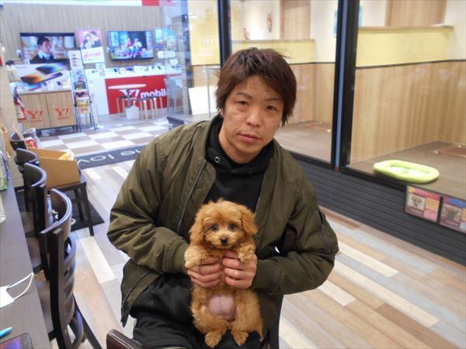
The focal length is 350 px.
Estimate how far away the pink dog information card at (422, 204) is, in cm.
228.2
